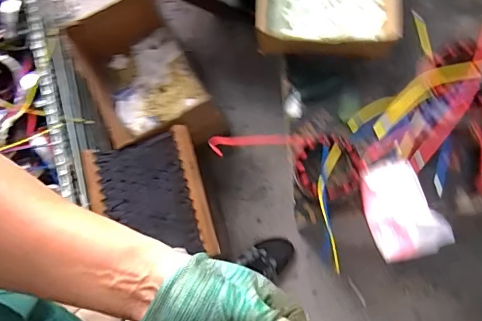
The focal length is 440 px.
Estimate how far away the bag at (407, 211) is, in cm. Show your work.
Edges: (375, 164), (426, 255)
True size ≈ 16.6 cm
Size in pixels = √((426 − 375)² + (255 − 164)²) = 104 px
Distance = focal length × true size ÷ size in pixels = 440 × 16.6 ÷ 104 = 70.2 cm
